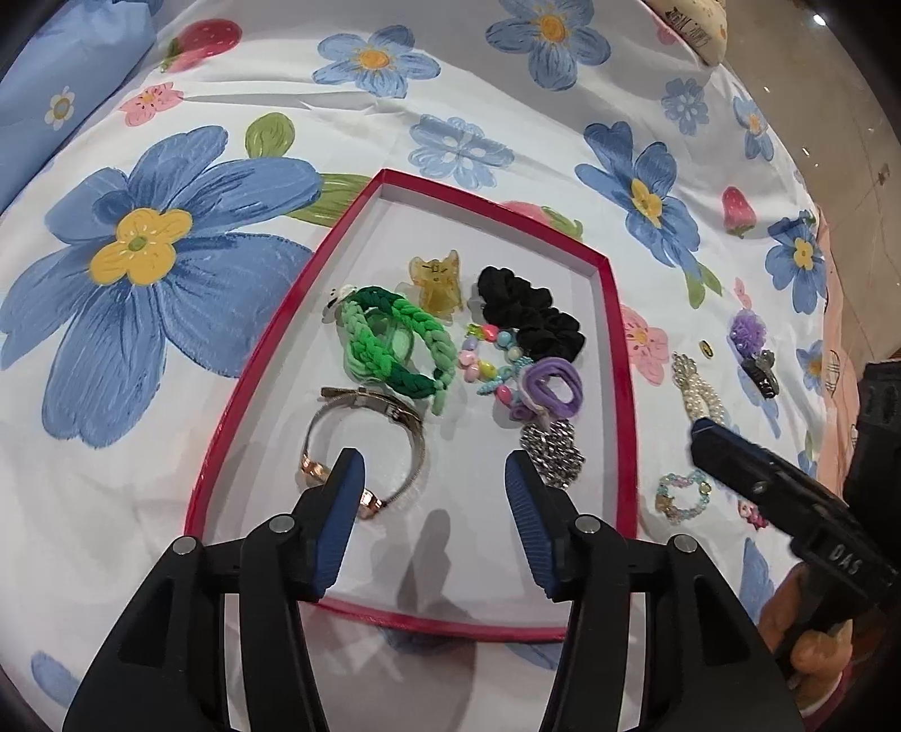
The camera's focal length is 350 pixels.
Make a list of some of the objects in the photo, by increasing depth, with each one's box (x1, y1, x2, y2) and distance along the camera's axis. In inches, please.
1. white tray with red rim: [185, 169, 637, 641]; 5.9 in
2. green braided bracelet: [338, 287, 457, 415]; 6.9 in
3. purple hair tie: [520, 356, 583, 419]; 7.1 in
4. silver metal chain: [520, 419, 585, 489]; 7.4 in
5. colorful bead bracelet: [655, 469, 712, 525]; 7.9 in
6. colorful bead bracelet: [458, 324, 533, 406]; 8.1 in
7. black scrunchie: [477, 266, 585, 362]; 8.6 in
8. pearl bracelet: [672, 352, 726, 426]; 10.7 in

